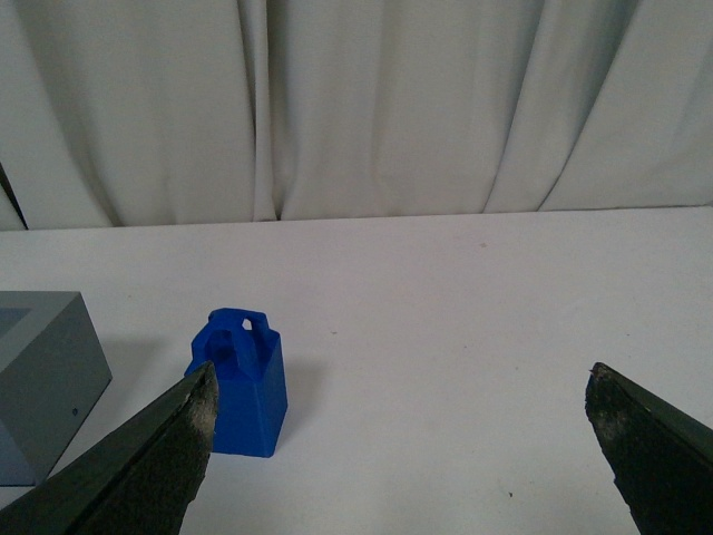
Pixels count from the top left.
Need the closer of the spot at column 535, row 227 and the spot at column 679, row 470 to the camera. spot at column 679, row 470
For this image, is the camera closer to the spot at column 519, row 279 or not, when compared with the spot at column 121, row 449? No.
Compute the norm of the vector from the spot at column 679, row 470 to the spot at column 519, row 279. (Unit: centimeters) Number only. 43.0
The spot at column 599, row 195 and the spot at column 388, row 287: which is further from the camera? spot at column 599, row 195
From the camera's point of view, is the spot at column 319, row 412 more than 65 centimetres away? No.
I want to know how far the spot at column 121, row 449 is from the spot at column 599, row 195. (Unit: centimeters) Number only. 69.2
